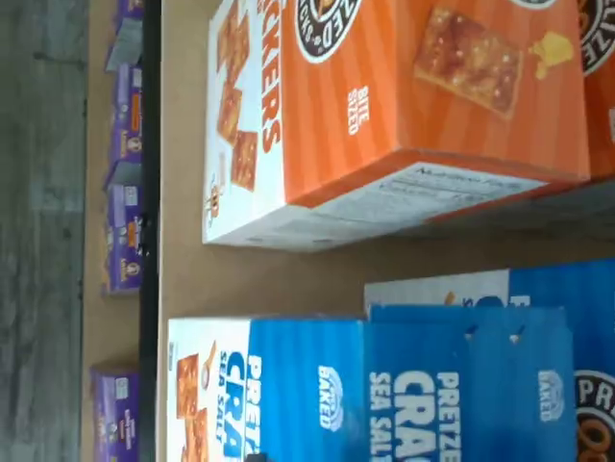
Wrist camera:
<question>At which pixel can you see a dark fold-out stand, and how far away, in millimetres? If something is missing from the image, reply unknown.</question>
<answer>unknown</answer>
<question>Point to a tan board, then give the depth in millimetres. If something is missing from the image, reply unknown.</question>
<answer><288, 285>, 356 millimetres</answer>
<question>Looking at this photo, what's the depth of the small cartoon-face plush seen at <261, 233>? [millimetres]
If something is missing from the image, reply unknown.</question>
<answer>unknown</answer>
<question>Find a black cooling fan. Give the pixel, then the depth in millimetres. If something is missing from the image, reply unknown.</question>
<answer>unknown</answer>
